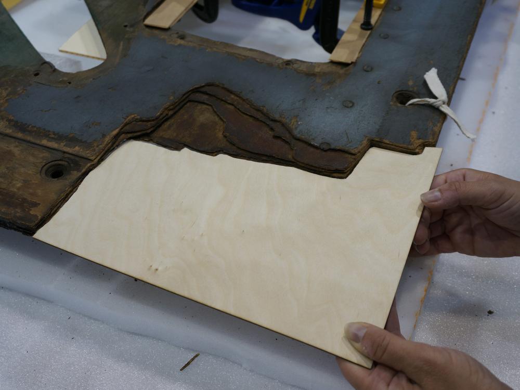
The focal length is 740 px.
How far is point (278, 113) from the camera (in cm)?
65.1
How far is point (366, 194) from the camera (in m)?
0.591
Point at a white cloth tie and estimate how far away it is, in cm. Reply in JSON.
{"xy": [440, 100], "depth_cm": 63.9}
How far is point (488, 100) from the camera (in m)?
0.793
